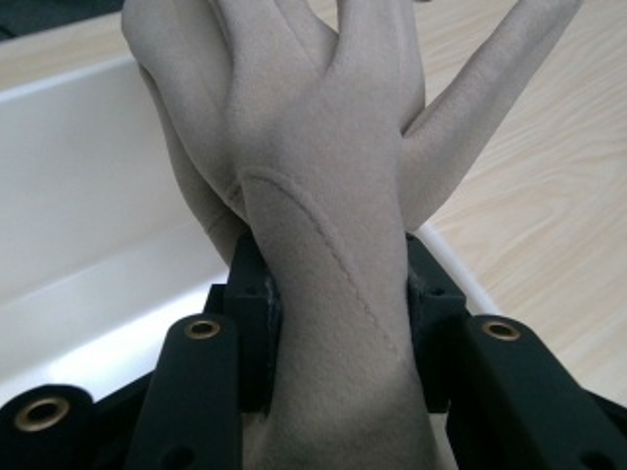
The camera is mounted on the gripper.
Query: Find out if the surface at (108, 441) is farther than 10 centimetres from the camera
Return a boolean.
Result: False
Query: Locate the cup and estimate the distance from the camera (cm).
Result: No cup in view, so I can't say.
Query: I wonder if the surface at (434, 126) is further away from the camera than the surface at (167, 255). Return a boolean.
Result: False
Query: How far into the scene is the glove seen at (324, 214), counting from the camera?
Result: The depth is 8.3 centimetres.
